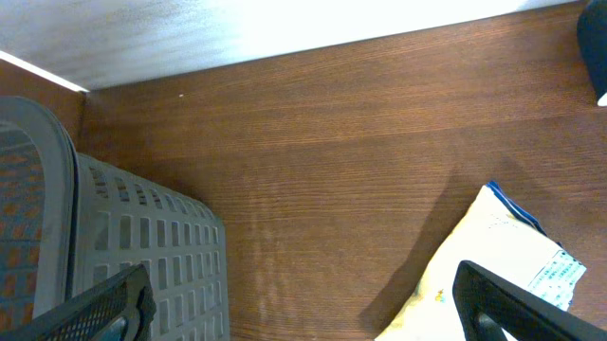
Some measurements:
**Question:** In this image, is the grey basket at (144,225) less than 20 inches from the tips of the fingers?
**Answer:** Yes.

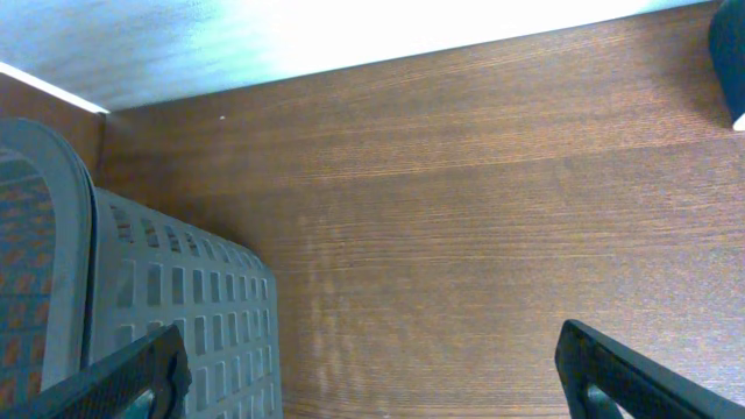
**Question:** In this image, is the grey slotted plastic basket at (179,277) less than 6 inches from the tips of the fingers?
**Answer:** No.

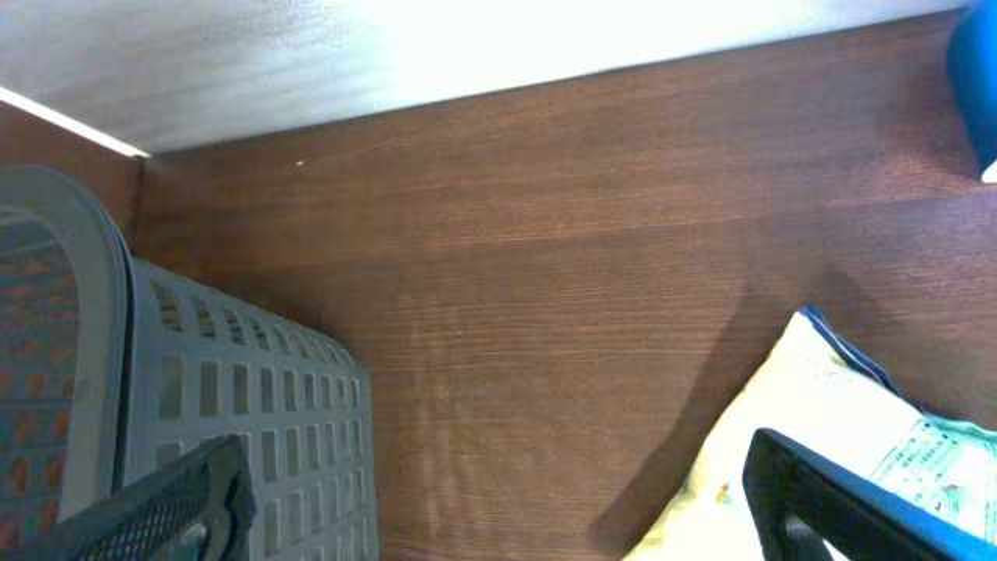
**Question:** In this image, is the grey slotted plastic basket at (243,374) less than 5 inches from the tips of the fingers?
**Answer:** No.

